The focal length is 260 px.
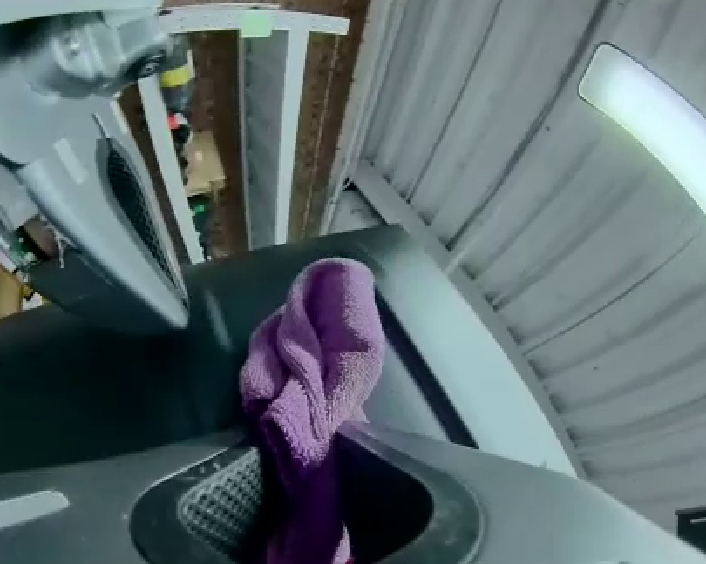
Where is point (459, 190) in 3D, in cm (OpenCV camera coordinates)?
(65.0, -54.7, 152.4)

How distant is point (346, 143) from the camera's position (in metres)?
1.688

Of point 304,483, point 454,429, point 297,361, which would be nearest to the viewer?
point 304,483

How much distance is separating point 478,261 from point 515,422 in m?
1.553

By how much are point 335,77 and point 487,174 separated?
103.1 centimetres

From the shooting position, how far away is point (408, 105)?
157.3cm

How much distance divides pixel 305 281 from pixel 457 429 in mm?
131

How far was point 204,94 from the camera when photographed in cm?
101.1

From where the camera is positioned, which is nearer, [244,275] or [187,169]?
[244,275]

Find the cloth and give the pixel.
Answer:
(309,409)

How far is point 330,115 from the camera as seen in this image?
1541 mm

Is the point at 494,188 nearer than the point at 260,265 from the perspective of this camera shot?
No

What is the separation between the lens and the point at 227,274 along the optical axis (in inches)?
6.81

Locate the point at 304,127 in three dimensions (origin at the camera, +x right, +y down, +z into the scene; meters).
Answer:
(-0.286, -0.985, 1.513)

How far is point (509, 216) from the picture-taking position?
1310 mm

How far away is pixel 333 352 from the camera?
11.0 cm

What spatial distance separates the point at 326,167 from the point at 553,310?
5.687 ft

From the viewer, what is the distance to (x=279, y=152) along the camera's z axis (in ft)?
2.971
